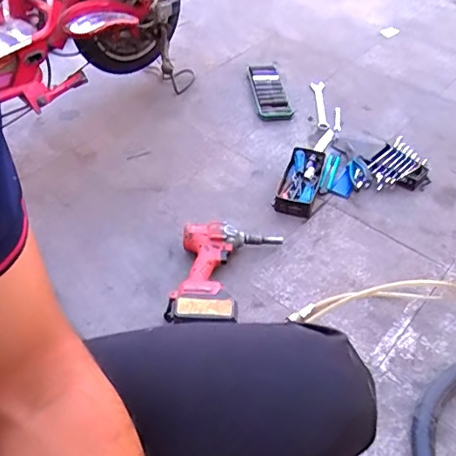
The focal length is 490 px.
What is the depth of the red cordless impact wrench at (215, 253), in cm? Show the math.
Opposite edges: (165, 319), (283, 237)
Actual span across the view ≈ 28.1 cm
Span in the image = √((283 - 165)² + (319 - 237)²) = 144 px
Distance from the camera = focal length · actual span / span in the image = 490 · 28.1 / 144 = 95.6 cm
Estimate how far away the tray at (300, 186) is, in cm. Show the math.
Opposite edges: (308, 148), (291, 215)
Actual span across the view ≈ 16.5 cm
Span in the image = √((308 - 291)² + (215 - 148)²) = 69 px
Distance from the camera = focal length · actual span / span in the image = 490 · 16.5 / 69 = 117.2 cm
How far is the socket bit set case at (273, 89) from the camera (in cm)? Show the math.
Opposite edges: (263, 65), (277, 120)
Actual span across the view ≈ 17.0 cm
Span in the image = √((277 - 263)² + (120 - 65)²) = 57 px
Distance from the camera = focal length · actual span / span in the image = 490 · 17.0 / 57 = 146.1 cm
